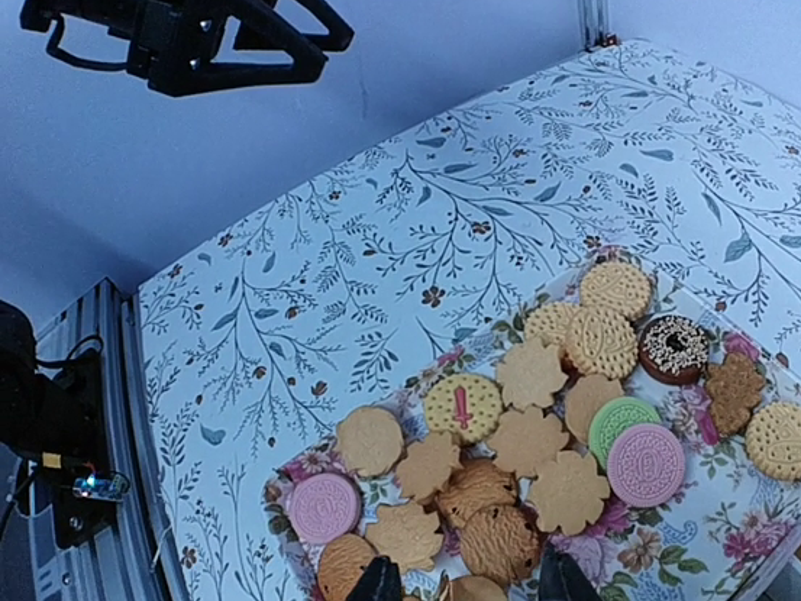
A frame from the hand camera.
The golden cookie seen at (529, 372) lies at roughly 28.2 centimetres from the camera.
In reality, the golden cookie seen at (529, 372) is 3.7 centimetres wide.
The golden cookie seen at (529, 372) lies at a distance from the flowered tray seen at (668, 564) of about 13.2 centimetres.
